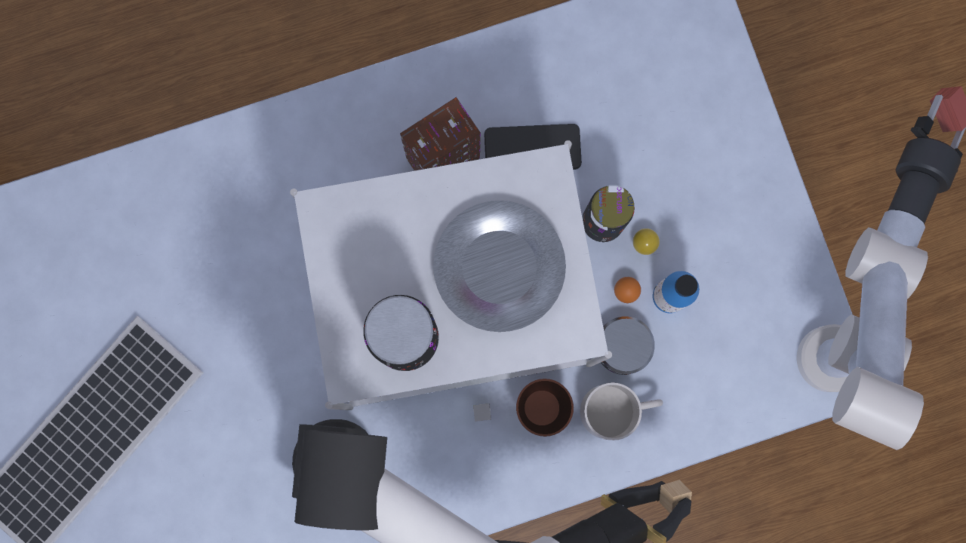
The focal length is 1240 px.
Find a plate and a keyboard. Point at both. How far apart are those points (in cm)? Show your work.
Plate: pixel (499, 266), depth ≈ 158.6 cm
Keyboard: pixel (92, 434), depth ≈ 181.6 cm
Gap in the image plane ≈ 64.1 cm
Depth gap = 181.6 - 158.6 = 23.0 cm
Total distance = √(gap in the image plane² + depth gap²) = √(64.1² + 23.0²) = 68.1 cm
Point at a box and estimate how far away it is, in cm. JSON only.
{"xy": [442, 138], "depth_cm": 171.2}
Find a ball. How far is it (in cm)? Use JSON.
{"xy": [646, 241], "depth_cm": 183.2}
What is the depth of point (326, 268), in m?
1.588
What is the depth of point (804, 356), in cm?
181.9
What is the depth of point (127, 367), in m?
1.831
